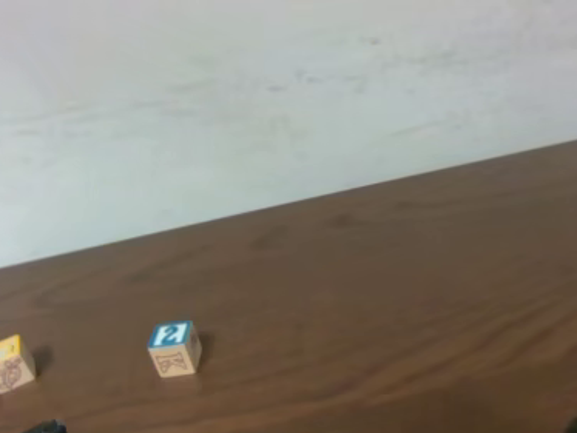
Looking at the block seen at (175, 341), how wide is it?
3.9 centimetres

